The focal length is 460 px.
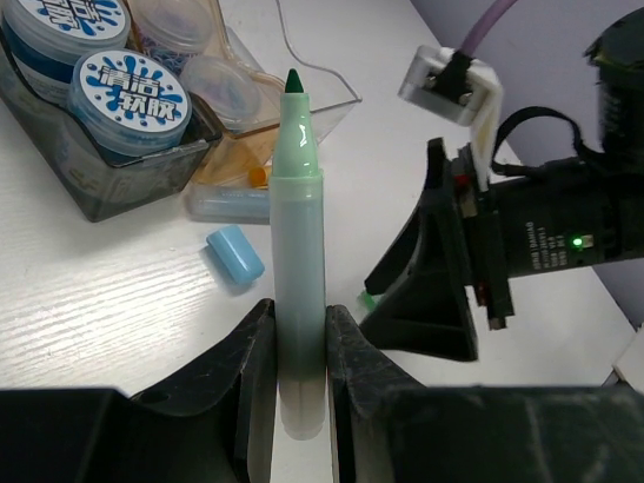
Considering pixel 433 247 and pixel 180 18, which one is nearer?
pixel 433 247

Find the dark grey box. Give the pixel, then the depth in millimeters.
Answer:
[88,182], 258 millimeters

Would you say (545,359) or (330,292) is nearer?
(330,292)

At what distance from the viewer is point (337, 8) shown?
0.62 metres

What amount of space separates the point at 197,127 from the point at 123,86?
4.8 centimetres

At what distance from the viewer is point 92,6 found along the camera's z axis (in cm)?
27.1

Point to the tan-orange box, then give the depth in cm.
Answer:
(230, 160), 32.8 cm

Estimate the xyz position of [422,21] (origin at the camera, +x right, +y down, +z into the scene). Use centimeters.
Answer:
(16.7, -36.6, 78.0)

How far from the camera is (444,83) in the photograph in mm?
215

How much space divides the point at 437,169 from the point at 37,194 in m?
0.24

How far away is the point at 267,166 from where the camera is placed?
1.215 feet

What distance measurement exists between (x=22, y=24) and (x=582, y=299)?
64.1cm

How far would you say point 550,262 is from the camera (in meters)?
0.24

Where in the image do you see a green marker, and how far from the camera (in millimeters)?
(298, 243), 115 millimeters

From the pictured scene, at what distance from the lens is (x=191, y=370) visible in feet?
0.29

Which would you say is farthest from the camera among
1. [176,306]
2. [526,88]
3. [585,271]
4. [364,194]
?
[526,88]

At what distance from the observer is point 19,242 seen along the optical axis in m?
0.25

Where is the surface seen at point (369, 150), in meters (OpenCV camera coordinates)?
(0.050, -0.096, 0.492)

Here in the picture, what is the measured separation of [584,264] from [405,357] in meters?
0.17

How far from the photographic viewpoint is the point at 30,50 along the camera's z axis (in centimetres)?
25.4
